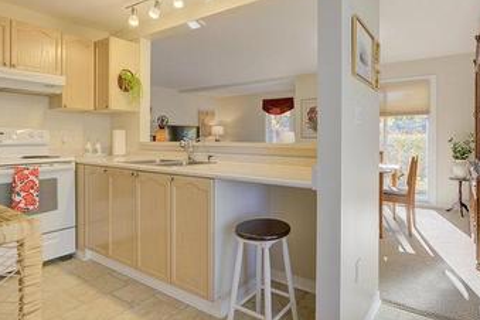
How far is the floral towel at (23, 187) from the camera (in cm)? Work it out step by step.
Endpoints: (25, 166), (25, 212)
Actual span: about 34.7 cm
Apparent span = 212 - 166 = 46 px
Focal length: about 300 px
Distance = focal length * actual span / apparent span = 300 * 34.7 / 46 = 226.3 cm
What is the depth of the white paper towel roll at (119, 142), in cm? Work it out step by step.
Endpoints: (118, 129), (118, 156)
Actual span: about 28.2 cm
Apparent span = 156 - 129 = 27 px
Distance = focal length * actual span / apparent span = 300 * 28.2 / 27 = 313.3 cm
